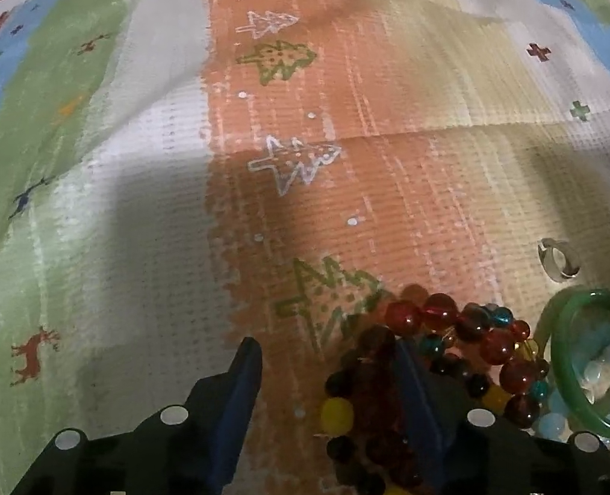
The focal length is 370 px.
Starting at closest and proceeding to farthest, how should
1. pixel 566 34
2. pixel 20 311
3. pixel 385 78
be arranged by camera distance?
pixel 20 311 → pixel 385 78 → pixel 566 34

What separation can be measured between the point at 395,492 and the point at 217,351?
0.280 ft

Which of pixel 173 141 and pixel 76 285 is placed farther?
pixel 173 141

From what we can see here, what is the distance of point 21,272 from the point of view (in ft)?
0.480

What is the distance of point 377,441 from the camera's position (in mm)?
115

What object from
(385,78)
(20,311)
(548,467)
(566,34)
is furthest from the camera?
(566,34)

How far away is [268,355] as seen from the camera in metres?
0.136

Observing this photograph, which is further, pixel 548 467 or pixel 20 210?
pixel 20 210

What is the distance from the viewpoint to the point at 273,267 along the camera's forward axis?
0.151 metres

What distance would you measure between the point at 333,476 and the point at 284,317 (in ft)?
0.209

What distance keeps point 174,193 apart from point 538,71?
245 millimetres

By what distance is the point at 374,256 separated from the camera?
0.150 meters

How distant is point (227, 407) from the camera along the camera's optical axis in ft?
0.270

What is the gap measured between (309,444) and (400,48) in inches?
8.74

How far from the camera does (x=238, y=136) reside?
6.94 inches

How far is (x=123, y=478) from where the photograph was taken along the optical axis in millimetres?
62

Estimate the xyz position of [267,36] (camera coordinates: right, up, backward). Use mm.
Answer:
(-26, 137, -212)

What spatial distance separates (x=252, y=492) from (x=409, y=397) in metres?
0.070

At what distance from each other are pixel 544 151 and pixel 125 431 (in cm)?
24.8

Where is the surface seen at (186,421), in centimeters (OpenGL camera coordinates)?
(-2.8, -4.0, -7.5)

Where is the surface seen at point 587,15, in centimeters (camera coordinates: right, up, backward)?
(30.9, 26.6, -26.0)

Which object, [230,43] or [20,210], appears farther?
[230,43]

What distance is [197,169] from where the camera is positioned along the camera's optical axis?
0.560ft
